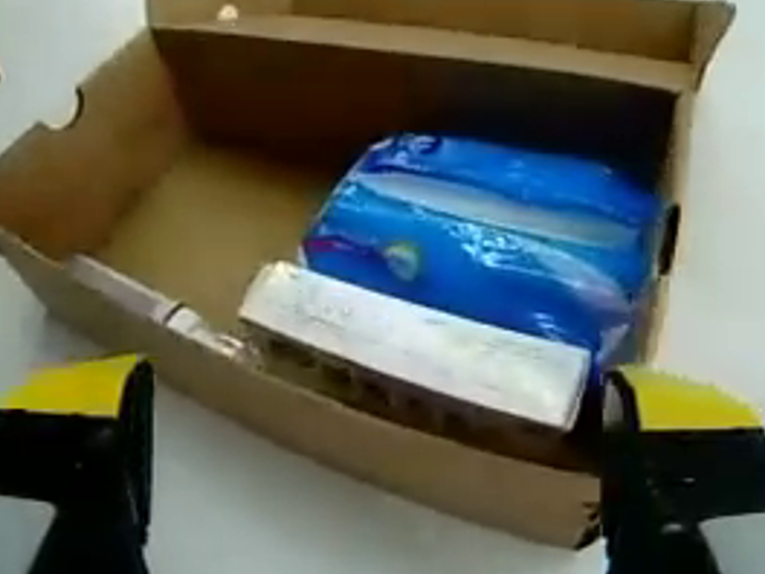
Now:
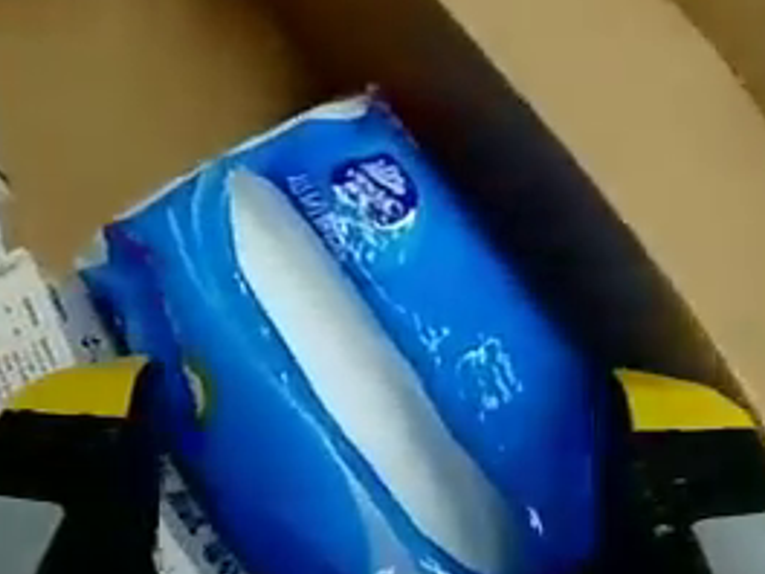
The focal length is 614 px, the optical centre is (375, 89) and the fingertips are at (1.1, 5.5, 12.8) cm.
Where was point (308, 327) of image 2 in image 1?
[436, 199]
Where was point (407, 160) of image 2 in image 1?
[428, 136]
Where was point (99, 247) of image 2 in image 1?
[299, 257]
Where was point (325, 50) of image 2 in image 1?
[347, 151]
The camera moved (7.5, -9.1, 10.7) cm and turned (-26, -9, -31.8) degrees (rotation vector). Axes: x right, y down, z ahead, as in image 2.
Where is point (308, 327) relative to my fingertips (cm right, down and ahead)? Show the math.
Same point in image 1: (436, 199)
Lens distortion: small
With the camera's turn undone = (436, 199) rotated by (26, 9, 31.8) degrees = (541, -27)
Disparity in y = -27 - 327 = -354 px
Pixels from centre = -27 - 89 = -116 px
Depth = (focal length * move down - pixels from centre * move ahead) / disparity = (614 * (-9.1) - (-116) * 10.7) / (-354) = (-5587.4 - (-1241.2)) / (-354) = -4346.2 / (-354) = 12.3 cm
Right of the camera ≈ -1.4 cm
Down from the camera ≈ 5.0 cm
From the fingertips = (right, down, depth) - fingertips = (-1.4, 5.0, 12.3) - (1.1, 5.5, 12.8) = (-2.5, -0.5, -0.5) cm
Between the fingers? maybe
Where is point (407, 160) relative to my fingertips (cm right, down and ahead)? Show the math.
Same point in image 1: (428, 136)
Lens distortion: small
With the camera's turn undone = (428, 136) rotated by (26, 9, 31.8) degrees = (575, -89)
Disparity in y = -89 - 160 = -249 px
Pixels from centre = -89 - 89 = -178 px
Depth = (focal length * move down - pixels from centre * move ahead) / disparity = (614 * (-9.1) - (-178) * 10.7) / (-249) = (-5587.4 - (-1904.6)) / (-249) = -3682.8 / (-249) = 14.8 cm
Right of the camera = (x - centre x) * depth / focal length = (407 - 375) * 14.8 / 614 = 0.8 cm
Down from the camera = (y - centre y) * depth / focal length = (160 - 89) * 14.8 / 614 = 1.7 cm
From the fingertips = (right, down, depth) - fingertips = (0.8, 1.7, 14.8) - (1.1, 5.5, 12.8) = (-0.3, -3.8, 2.0) cm
Between the fingers? no
